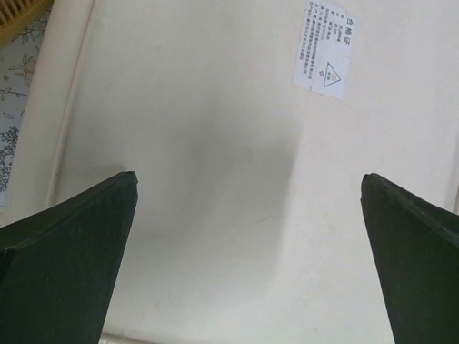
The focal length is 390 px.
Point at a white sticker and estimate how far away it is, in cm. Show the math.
Pixel: (322, 68)
Endpoints: (317, 91), (333, 5)
Span in the image = sqrt((333 - 317)^2 + (91 - 5)^2) = 87 px
True span: about 4.7 cm
Depth = focal length * true span / span in the image = 390 * 4.7 / 87 = 21.1 cm
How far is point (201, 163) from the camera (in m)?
0.167
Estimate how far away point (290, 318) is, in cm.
18.2
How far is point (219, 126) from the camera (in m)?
0.171
